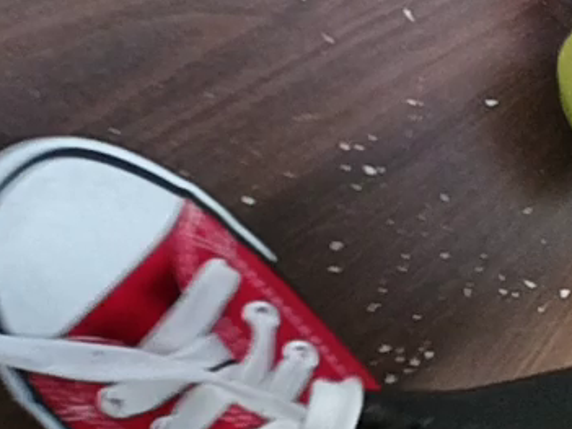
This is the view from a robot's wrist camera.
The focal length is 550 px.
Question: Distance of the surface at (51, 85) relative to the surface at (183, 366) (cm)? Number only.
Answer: 11.8

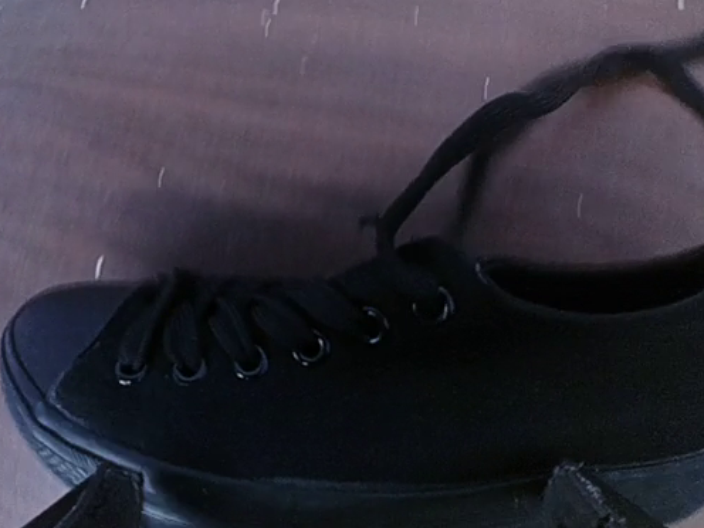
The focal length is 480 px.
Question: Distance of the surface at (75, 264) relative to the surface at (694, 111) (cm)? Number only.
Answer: 29.3

